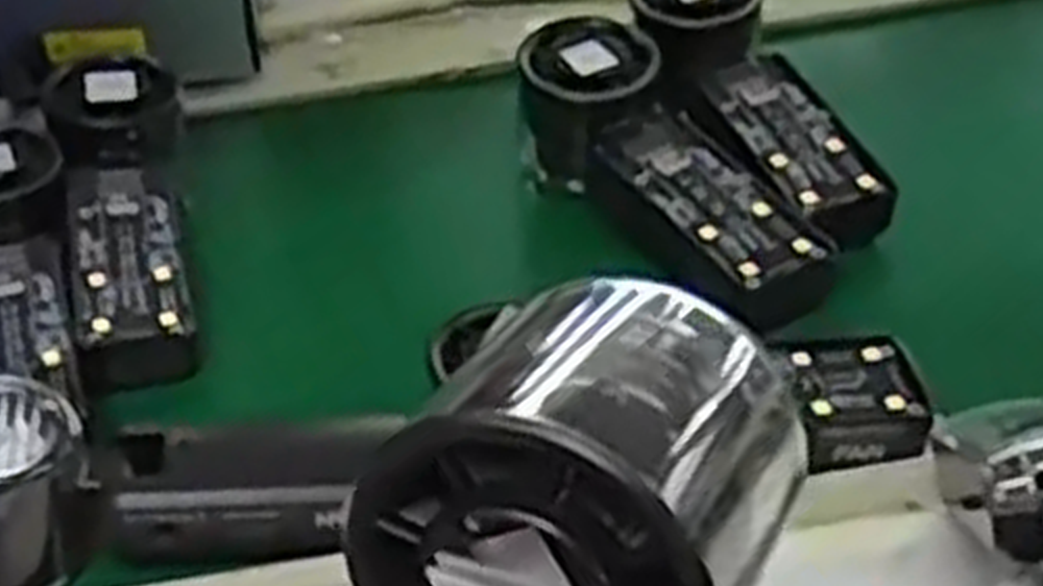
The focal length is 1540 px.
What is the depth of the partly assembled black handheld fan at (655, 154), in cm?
59.9
